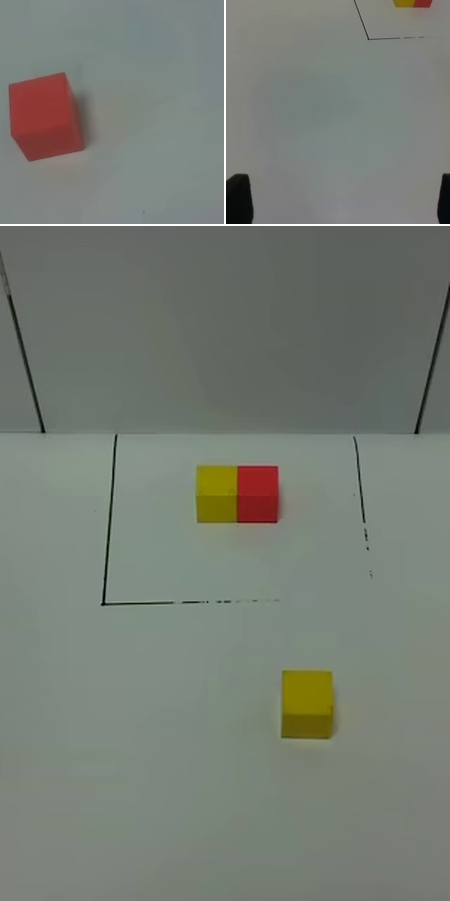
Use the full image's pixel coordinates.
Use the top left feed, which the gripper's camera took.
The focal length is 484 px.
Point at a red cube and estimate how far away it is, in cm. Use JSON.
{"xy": [45, 116], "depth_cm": 30.1}
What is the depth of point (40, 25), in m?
0.388
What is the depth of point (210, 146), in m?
0.310
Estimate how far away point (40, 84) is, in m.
0.311
